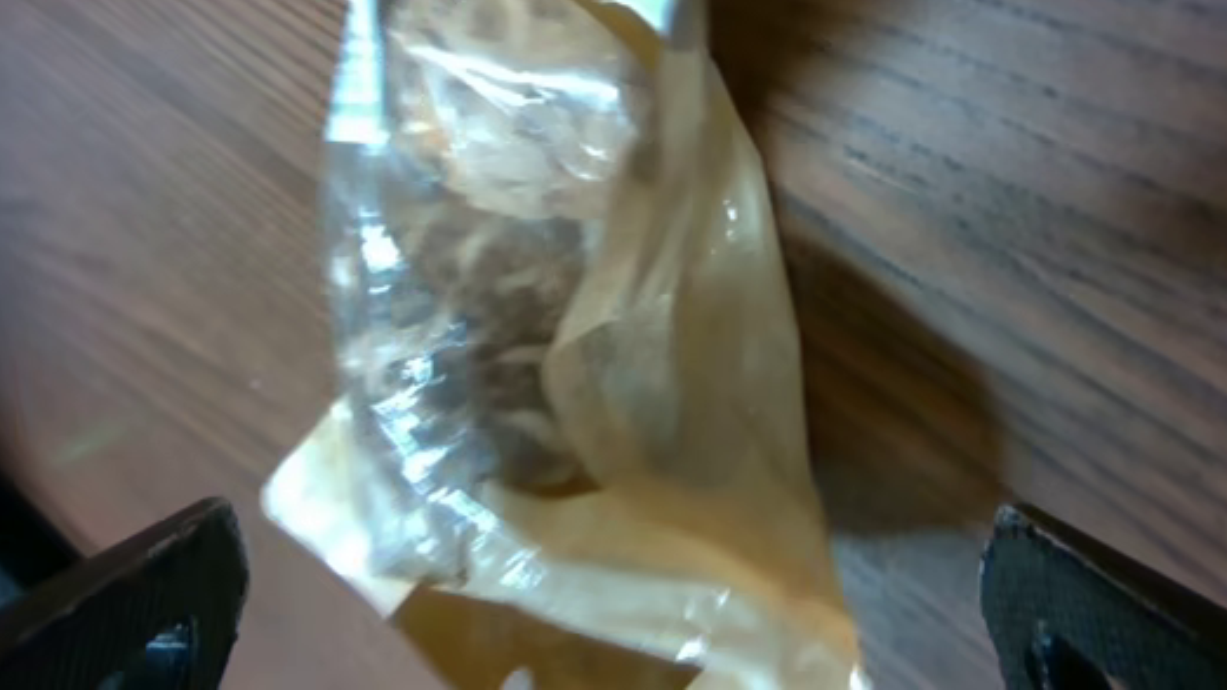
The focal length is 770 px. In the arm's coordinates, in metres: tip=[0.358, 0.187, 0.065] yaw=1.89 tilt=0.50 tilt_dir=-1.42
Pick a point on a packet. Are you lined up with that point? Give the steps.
Packet: at (547, 488)
Going straight down, the gripper lands at: (739, 382)
Error right in the picture ≈ -0.020 m
Error up in the picture ≈ -0.008 m
Picture right, in the arm's axes = (cos(yaw), sin(yaw)) = (cos(1.89), sin(1.89)) = (-0.314, 0.949)
Picture up, in the arm's axes = (-sin(yaw), cos(yaw)) = (-0.949, -0.314)
Move = error right * picture right + error up * picture up = -0.020 * (-0.314, 0.949) + (-0.008) * (-0.949, -0.314) = (0.014, -0.016) m
Target = tip + move = (0.358, 0.187) + (0.014, -0.016) = (0.372, 0.171) m
Length of the move = sqrt(0.014^2 + (-0.016)^2) = 0.021 m
Lined up (within 0.02 m)? 0.021 >= 0.02, so no
